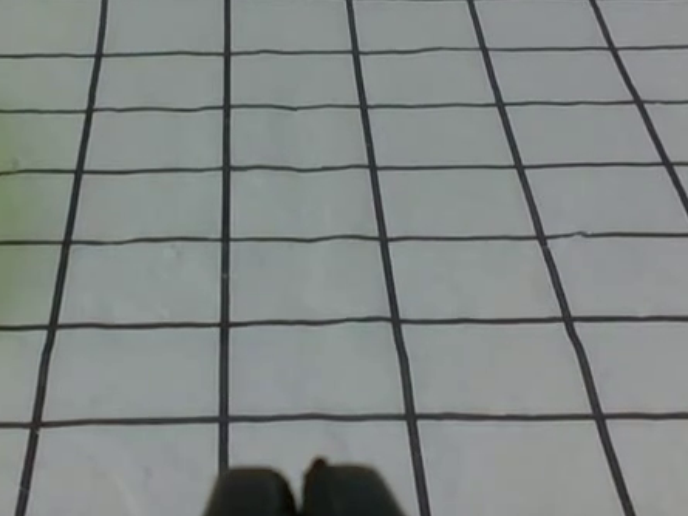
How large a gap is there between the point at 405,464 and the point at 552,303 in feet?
0.292

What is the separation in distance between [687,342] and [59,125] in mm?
239

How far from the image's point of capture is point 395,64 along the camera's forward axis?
0.568m

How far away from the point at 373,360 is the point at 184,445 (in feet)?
0.217

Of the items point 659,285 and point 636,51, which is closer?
point 659,285

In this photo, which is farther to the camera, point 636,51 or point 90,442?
point 636,51

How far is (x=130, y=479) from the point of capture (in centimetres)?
37.4

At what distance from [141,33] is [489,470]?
0.277m

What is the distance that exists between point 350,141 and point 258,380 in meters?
0.139

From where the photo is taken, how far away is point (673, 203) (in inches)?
19.58

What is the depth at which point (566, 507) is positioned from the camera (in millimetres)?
377

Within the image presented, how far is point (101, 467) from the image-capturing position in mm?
378

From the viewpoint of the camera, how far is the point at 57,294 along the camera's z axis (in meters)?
0.439

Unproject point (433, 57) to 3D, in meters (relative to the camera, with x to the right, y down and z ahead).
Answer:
(0.037, -0.082, 0.574)

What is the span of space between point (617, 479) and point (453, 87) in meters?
0.214

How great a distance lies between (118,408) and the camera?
397 millimetres

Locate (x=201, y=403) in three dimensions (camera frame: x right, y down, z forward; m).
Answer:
(-0.041, 0.042, 0.400)

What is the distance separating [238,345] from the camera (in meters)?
0.422

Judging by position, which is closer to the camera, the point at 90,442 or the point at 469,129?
the point at 90,442

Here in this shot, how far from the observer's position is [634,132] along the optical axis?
0.533m

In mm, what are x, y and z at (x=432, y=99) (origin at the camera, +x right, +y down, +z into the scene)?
(34, -62, 547)
